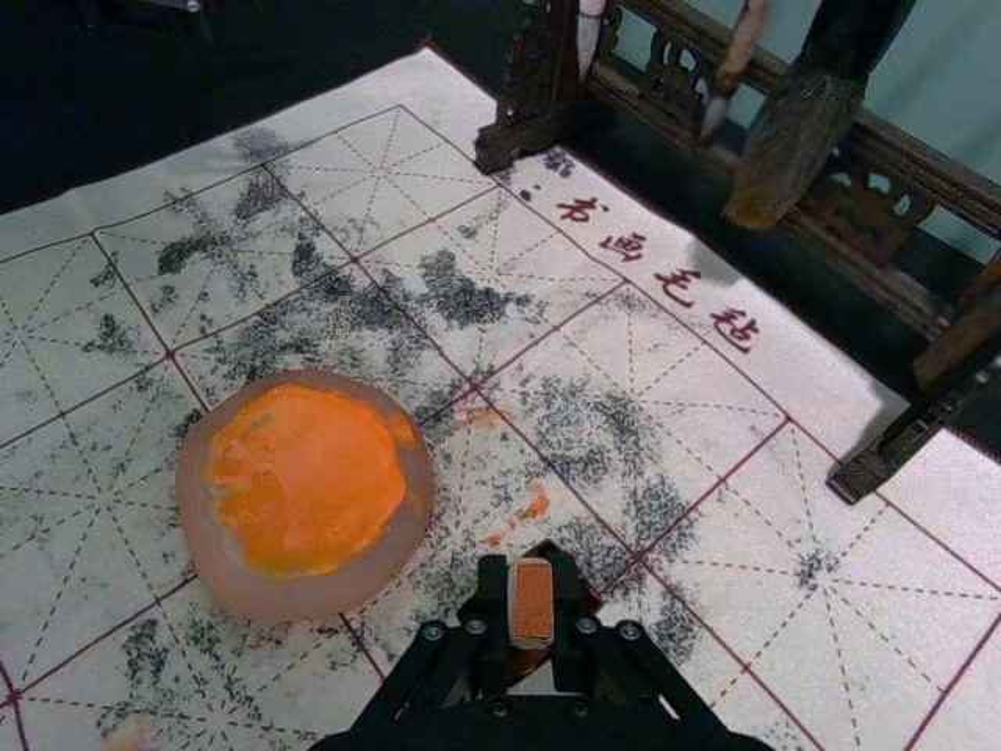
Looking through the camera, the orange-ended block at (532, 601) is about 142mm away.
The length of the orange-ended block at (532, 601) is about 20mm.
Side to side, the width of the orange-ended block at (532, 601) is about 11mm.
